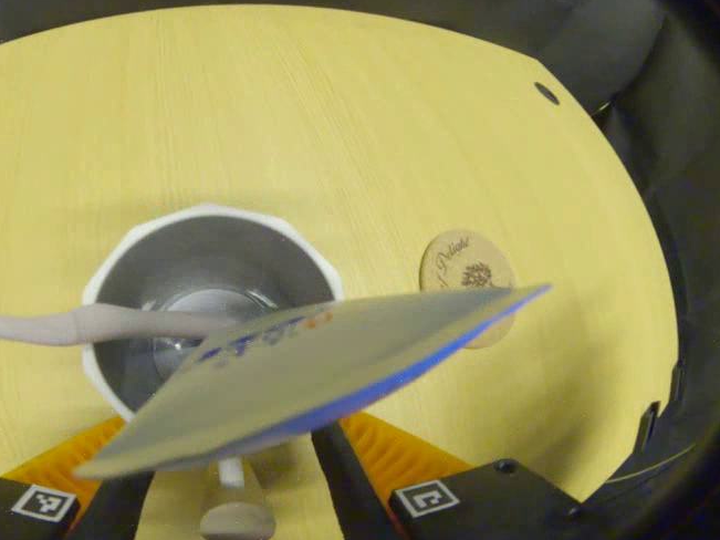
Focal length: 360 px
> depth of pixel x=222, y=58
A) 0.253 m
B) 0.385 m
A) 0.253 m
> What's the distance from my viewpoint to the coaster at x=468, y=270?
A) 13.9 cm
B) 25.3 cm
B) 25.3 cm
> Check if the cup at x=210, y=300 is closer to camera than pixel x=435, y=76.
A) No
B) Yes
B) Yes
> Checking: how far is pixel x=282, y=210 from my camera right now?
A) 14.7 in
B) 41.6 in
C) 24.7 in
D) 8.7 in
D) 8.7 in
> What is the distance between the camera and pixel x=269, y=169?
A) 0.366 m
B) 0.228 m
B) 0.228 m
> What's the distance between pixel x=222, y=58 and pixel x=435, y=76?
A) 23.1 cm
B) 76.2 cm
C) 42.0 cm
A) 23.1 cm
